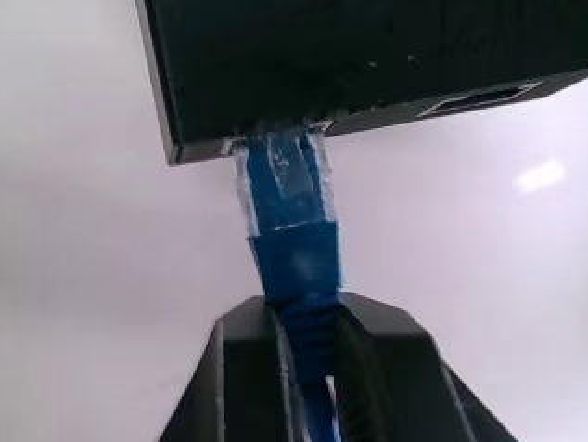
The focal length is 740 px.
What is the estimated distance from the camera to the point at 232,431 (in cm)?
6.7

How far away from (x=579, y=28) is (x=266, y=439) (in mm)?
62

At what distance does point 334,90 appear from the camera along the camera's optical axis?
0.088 meters

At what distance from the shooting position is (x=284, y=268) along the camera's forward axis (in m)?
0.092

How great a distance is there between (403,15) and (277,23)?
0.015 metres

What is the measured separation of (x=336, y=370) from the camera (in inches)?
3.53

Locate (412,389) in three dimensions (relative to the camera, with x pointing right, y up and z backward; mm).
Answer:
(12, -17, -72)

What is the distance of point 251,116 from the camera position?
86 millimetres

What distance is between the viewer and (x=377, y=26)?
3.51 inches

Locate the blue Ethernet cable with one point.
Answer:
(288, 212)

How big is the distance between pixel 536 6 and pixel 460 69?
1.2cm

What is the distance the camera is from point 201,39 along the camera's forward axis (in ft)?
0.277

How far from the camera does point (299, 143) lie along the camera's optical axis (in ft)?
0.297

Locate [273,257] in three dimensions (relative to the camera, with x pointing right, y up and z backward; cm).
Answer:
(-0.3, -0.5, -9.2)
